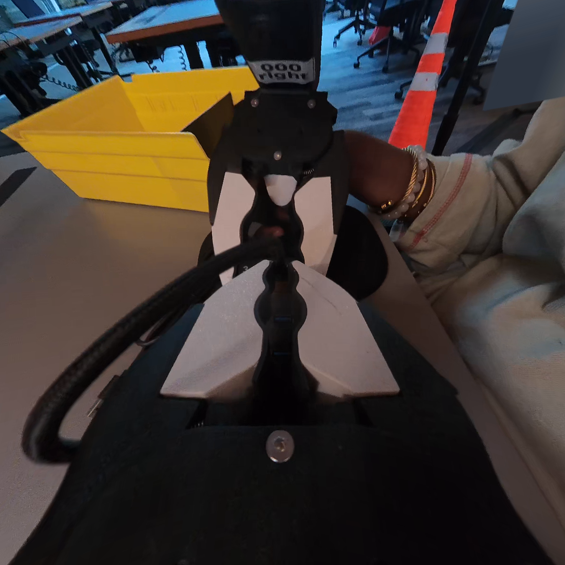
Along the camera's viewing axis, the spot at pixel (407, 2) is 220.5 centimeters out.
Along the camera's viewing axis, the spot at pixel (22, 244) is 32.5 centimeters out.
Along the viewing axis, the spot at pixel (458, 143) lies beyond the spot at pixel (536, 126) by 145.0 centimeters.
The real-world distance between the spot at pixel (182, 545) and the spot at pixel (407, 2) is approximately 360.8 centimeters.
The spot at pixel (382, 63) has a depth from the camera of 275.9 centimeters.
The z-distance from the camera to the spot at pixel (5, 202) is 40.3 centimeters.
